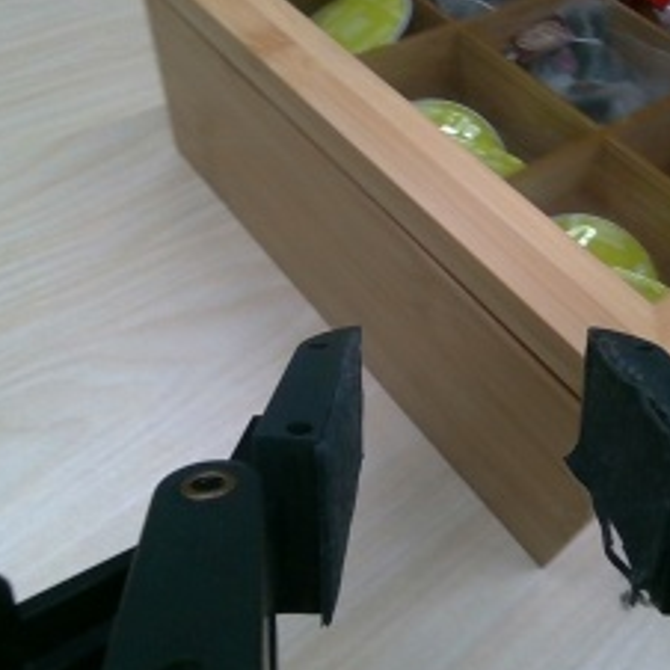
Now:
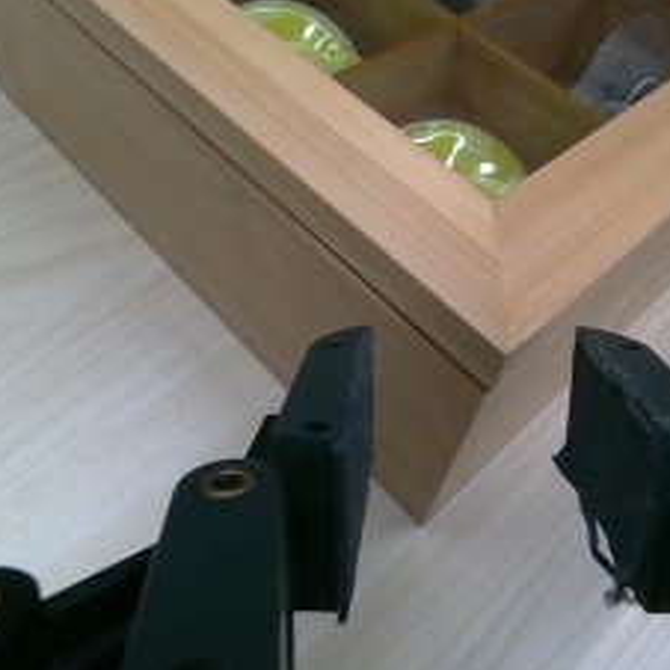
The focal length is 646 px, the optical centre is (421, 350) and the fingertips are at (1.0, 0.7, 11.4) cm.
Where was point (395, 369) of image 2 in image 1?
[536, 415]
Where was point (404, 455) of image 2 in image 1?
[538, 502]
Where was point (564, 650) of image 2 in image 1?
out of view
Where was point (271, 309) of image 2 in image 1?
[436, 377]
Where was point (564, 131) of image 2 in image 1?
out of view
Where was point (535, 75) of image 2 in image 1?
[664, 178]
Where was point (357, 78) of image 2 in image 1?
[522, 180]
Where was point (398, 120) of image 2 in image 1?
[549, 211]
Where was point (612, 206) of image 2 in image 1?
out of view
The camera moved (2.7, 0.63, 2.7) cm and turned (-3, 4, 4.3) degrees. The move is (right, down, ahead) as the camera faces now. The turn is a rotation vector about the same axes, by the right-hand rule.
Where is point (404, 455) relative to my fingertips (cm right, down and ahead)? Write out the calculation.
Match in image 1: (538, 502)
Lens distortion: small
Corrected for the turn = (538, 502) rotated by (3, -4, -4.3) degrees = (501, 458)
Disparity in x = 501 - 404 = 97 px
Pixels from centre = 501 - 421 = 80 px
Depth = (focal length × move right - pixels from centre × move ahead) / disparity = (646 × 2.7 - 80 × 2.7) / 97 = (1744.2 - 216) / 97 = 1528.2 / 97 = 15.8 cm
Right of the camera = (x - centre x) × depth / focal length = (404 - 421) × 15.8 / 646 = -0.4 cm
Down from the camera = (y - centre y) × depth / focal length = (455 - 350) × 15.8 / 646 = 2.6 cm
Offset = (right, down, depth) - fingertips = (-0.4, 2.6, 15.8) - (1.0, 0.7, 11.4) = (-1.4, 1.9, 4.4) cm
Between the fingers? no
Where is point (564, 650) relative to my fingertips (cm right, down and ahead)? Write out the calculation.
Match in image 1: out of view, so can't triangulate
Estimated depth ≈ 16.0 cm
Right of the camera = (x - centre x) × depth / focal length = (564 - 421) × 16.0 / 646 = 3.5 cm
Down from the camera = (y - centre y) × depth / focal length = (650 - 350) × 16.0 / 646 = 7.4 cm
Offset = (right, down, depth) - fingertips = (3.5, 7.4, 16.0) - (1.0, 0.7, 11.4) = (2.5, 6.7, 4.6) cm
Between the fingers? no
